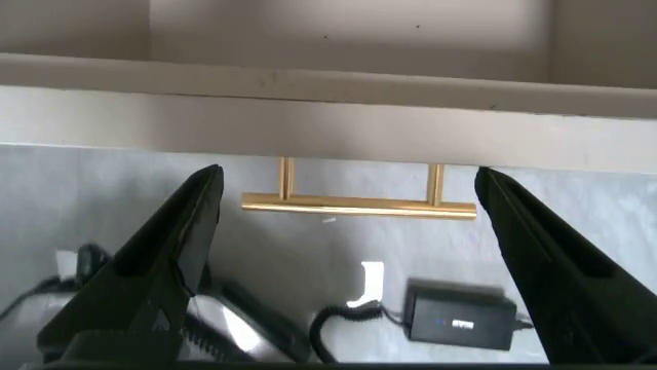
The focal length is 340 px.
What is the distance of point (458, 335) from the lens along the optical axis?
68.1 cm

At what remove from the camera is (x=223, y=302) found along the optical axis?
43.2 cm

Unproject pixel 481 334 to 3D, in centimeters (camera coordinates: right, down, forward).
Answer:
(32.3, 30.9, 68.1)

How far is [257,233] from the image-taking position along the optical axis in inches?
25.52

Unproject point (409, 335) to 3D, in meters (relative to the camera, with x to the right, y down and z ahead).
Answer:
(0.174, 0.313, 0.688)

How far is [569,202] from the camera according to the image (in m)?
0.572

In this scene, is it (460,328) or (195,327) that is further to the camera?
(460,328)

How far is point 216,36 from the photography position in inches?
10.15

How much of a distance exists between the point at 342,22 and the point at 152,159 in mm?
522

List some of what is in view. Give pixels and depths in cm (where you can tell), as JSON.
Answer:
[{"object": "grey tiled floor", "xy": [307, 247], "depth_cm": 65.9}, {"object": "gold bar handle", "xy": [358, 206]}, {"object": "black power adapter", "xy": [458, 315], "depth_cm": 67.4}]

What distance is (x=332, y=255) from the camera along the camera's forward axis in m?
0.665

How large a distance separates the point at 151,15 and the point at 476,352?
814mm

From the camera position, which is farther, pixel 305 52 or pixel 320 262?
pixel 320 262

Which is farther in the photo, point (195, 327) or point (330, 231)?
point (330, 231)

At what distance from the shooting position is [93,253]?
47.5cm

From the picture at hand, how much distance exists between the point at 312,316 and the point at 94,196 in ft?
1.630

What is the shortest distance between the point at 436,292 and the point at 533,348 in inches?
10.17

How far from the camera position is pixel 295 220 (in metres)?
0.646
